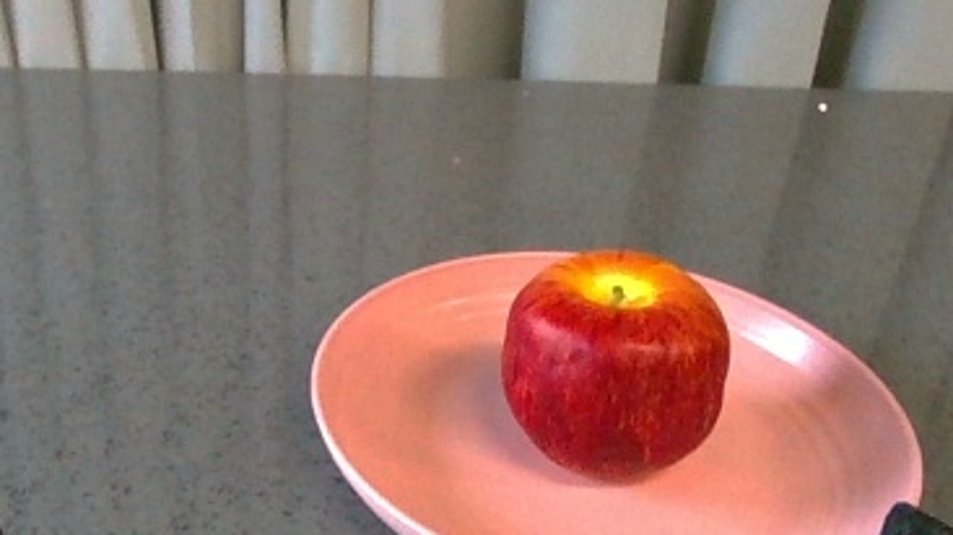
Query: Tell me if the plate at pixel (762, 523) is on the left or right side of the fingertips as seen in the image.
Result: right
Query: If the gripper's fingertips can go 19 inches, is the apple close enough to reach in a straight line? Reply YES or NO.
Result: YES.
Query: In the camera frame, which vertical direction should the end effector take to move toward the plate at pixel (762, 523): up or down?
Result: down
